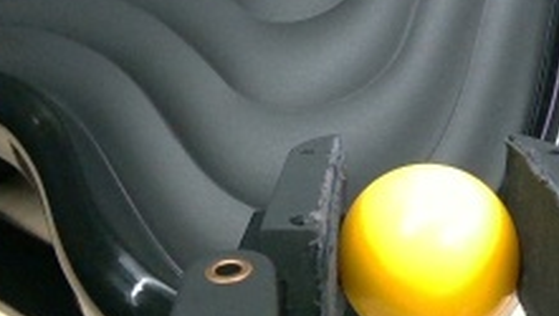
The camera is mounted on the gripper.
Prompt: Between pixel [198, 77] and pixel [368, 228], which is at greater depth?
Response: Pixel [198, 77]

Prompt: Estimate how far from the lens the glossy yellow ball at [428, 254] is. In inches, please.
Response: 3.2 inches

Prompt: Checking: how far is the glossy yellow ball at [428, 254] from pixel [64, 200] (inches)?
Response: 2.7 inches

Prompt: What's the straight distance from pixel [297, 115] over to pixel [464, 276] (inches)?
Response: 3.0 inches

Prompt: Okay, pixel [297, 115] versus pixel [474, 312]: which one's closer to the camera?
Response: Pixel [474, 312]

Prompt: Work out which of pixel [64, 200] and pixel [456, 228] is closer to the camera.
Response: Pixel [456, 228]

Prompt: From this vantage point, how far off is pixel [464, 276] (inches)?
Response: 3.1 inches

